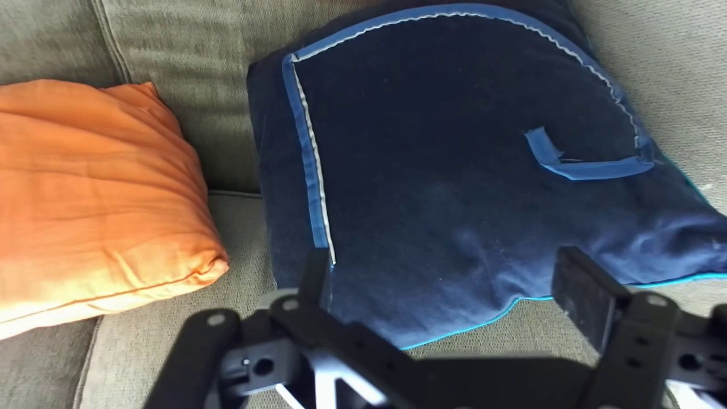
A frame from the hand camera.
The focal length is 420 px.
[request] Pixel (595, 126): more than 200 mm from the lens or not?
[reply] yep
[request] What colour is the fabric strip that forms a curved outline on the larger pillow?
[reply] The strip is blue.
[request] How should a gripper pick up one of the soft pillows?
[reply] Pinch a corner or edge firmly
[request] So how far away from us is pixel (274, 233) in this picture? (in mm) Just the number.
[reply] 436
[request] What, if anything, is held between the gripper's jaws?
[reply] Nothing, the jaws are open
[request] From the viewpoint of this shot, is the sofa at (142, 335) under 700 mm away?
[reply] yep
